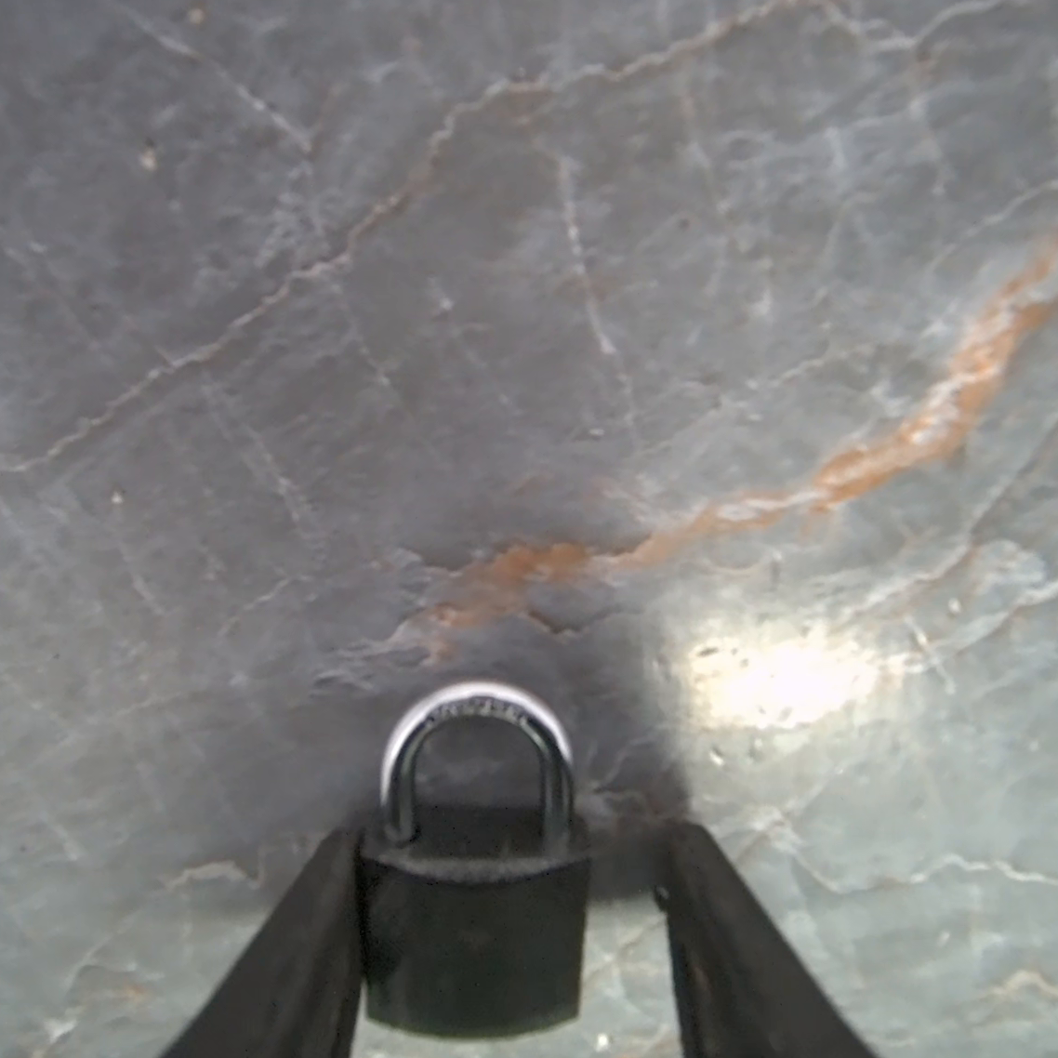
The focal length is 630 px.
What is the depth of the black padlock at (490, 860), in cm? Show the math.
Real size ≈ 3.1 cm
Endpoints: (363, 860), (589, 860)
Apparent size = 589 - 363 = 226 px
Depth = focal length * real size / apparent size = 630 * 3.1 / 226 = 8.6 cm
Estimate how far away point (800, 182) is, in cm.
7.4
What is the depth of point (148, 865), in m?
0.099
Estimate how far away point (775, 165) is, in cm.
7.4
